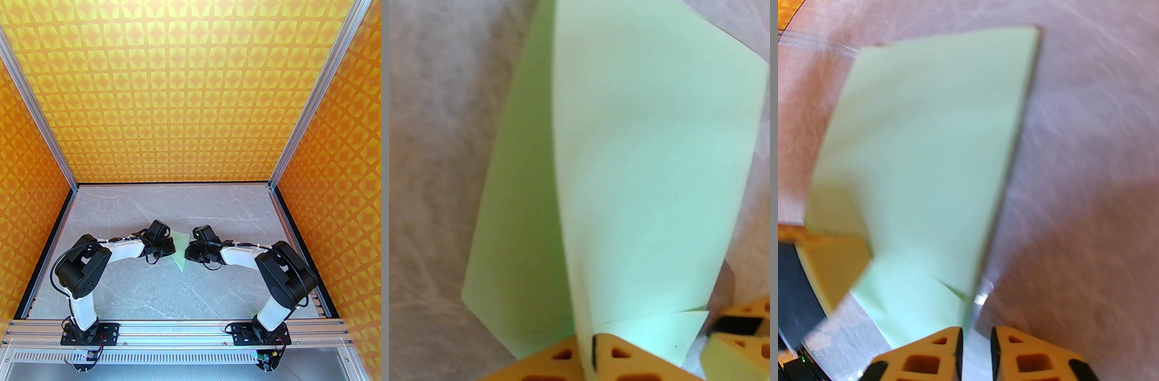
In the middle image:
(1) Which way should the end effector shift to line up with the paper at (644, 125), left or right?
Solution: Right.
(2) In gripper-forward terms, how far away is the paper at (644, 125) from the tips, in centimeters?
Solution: 2.9 cm.
